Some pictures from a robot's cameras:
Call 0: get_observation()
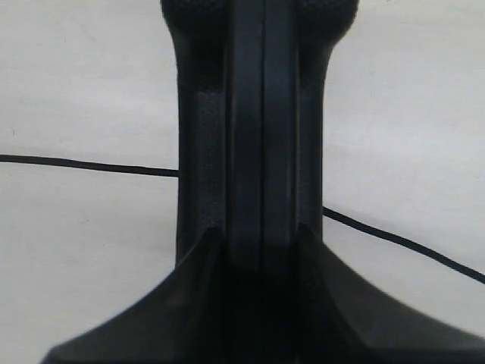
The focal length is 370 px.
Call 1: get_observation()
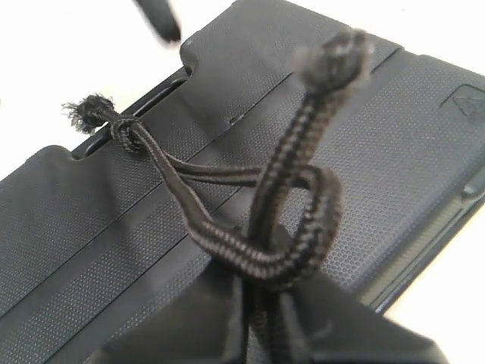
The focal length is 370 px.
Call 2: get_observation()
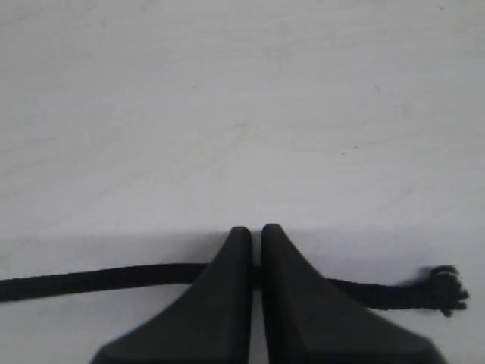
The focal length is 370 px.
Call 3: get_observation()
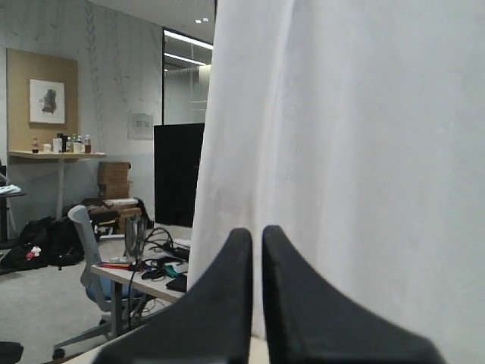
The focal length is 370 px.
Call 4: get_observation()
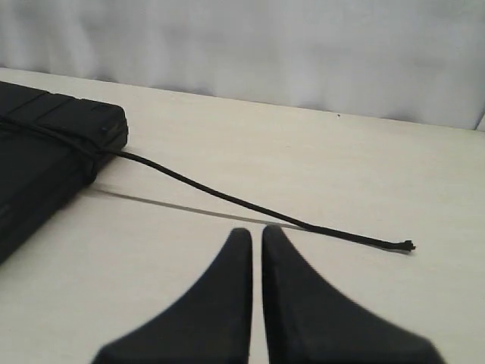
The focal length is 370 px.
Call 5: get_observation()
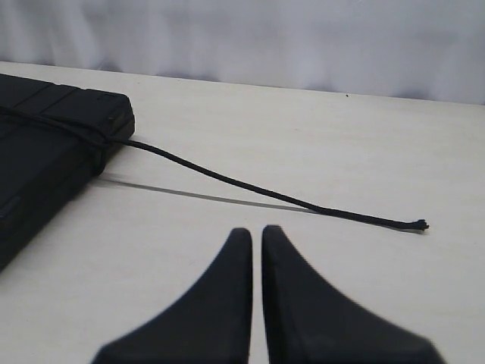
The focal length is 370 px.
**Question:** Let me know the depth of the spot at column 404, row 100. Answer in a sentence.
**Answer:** From where the picture was taken, the spot at column 404, row 100 is about 0.699 m away.

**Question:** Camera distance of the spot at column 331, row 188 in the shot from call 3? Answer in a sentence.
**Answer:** Along the camera's viewing axis, the spot at column 331, row 188 in the shot from call 3 is 0.818 m out.

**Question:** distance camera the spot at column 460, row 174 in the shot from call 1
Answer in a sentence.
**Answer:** Seen from the camera, the spot at column 460, row 174 in the shot from call 1 lies at a depth of 0.161 m.

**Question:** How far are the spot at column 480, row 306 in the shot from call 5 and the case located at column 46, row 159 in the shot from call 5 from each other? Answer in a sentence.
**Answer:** The actual distance between the spot at column 480, row 306 in the shot from call 5 and the case located at column 46, row 159 in the shot from call 5 is close to 0.424 m.

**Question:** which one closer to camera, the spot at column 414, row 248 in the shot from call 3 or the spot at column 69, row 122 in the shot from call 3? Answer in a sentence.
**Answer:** Out of the spot at column 414, row 248 in the shot from call 3 and the spot at column 69, row 122 in the shot from call 3, closest to the camera is the spot at column 414, row 248 in the shot from call 3.

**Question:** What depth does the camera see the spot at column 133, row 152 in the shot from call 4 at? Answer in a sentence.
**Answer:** The depth of the spot at column 133, row 152 in the shot from call 4 is 0.524 m.

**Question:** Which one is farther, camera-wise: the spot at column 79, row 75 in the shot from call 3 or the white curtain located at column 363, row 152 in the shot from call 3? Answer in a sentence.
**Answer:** Given the spot at column 79, row 75 in the shot from call 3 and the white curtain located at column 363, row 152 in the shot from call 3, the farther one from the lens is the spot at column 79, row 75 in the shot from call 3.

